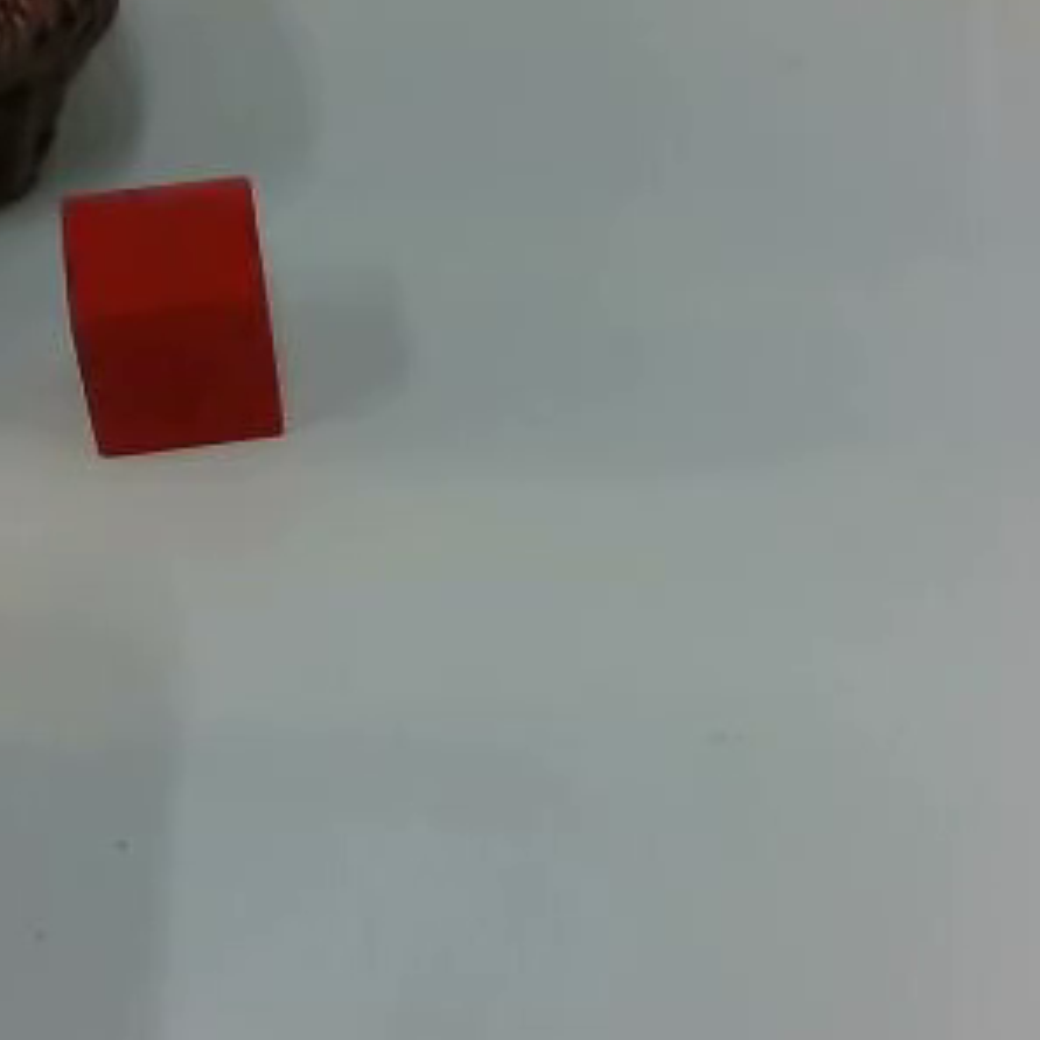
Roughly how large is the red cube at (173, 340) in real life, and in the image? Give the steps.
True span ~ 6.6 cm
Endpoints: (153, 190), (188, 447)
Apparent span = sqrt((188 - 153)**2 + (447 - 190)**2) = 259 px
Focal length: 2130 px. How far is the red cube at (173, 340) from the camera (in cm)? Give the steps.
Depth = focal length * true span / apparent span = 2130 * 6.6 / 259 = 54.3 cm
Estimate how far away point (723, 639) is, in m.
0.51
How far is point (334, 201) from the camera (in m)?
0.62
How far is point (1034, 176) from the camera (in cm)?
61.1
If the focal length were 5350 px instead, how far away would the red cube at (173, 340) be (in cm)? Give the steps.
Depth = focal length * true span / apparent span = 5350 * 6.6 / 259 = 136.3 cm
